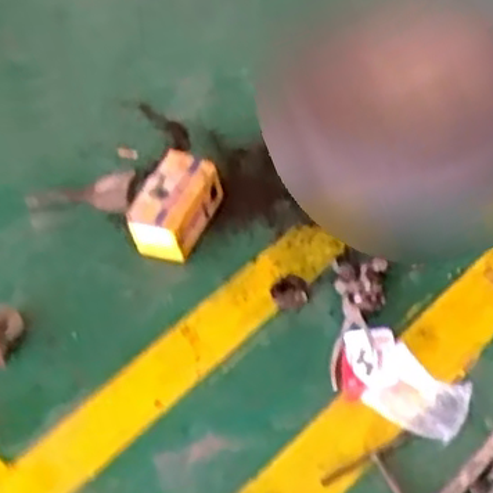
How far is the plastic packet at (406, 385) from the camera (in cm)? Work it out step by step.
Endpoints: (340, 336), (466, 420)
Real size ≈ 23.5 cm
Size in pixels = √((466 - 340)² + (420 - 336)²) = 151 px
Focal length ≈ 850 px
Distance = focal length × real size / size in pixels = 850 × 23.5 / 151 = 132.3 cm
